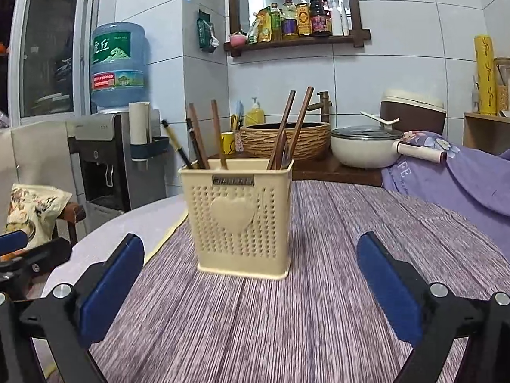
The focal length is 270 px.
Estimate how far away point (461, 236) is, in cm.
34.3
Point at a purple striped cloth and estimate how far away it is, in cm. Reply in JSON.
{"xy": [212, 356], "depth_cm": 20.2}
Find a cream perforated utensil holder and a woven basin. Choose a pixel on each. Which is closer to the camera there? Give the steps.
Cream perforated utensil holder: pixel (239, 207), depth ≈ 31.8 cm
Woven basin: pixel (315, 135), depth ≈ 96.1 cm
Comparison: 31.8 < 96.1
Closer to the camera: cream perforated utensil holder
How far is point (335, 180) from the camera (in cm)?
84.9
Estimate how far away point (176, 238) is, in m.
0.462
